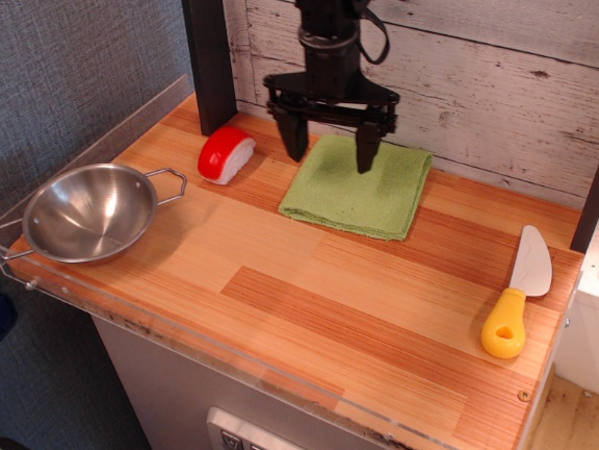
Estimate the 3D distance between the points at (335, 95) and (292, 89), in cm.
3.3
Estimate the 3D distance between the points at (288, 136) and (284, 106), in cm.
2.6
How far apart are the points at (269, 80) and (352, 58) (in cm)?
6.4
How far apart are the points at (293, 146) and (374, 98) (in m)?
0.080
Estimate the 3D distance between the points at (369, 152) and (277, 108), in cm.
7.6
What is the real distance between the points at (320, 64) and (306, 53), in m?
0.012
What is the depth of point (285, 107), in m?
0.468
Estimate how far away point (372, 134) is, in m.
0.459
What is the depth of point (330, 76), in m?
0.436
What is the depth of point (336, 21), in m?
0.402
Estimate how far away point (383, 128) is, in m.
0.464
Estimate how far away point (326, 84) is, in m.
0.442
